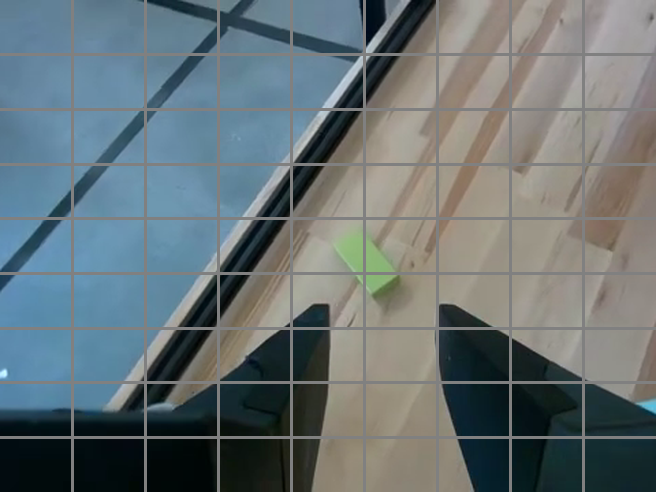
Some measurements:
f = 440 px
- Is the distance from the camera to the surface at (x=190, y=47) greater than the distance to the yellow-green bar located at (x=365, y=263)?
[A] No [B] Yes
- [B]
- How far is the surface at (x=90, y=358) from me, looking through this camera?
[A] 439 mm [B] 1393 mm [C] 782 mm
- [B]
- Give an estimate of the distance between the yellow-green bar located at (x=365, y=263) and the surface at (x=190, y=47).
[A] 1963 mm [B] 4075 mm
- [A]
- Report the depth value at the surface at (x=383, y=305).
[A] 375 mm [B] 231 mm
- [A]
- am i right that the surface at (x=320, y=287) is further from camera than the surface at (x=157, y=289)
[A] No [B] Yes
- [A]
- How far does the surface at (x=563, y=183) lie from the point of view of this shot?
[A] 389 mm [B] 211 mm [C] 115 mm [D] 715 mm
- [A]
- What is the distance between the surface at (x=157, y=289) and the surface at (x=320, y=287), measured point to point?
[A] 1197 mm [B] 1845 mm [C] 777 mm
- [A]
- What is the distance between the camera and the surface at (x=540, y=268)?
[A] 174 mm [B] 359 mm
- [B]
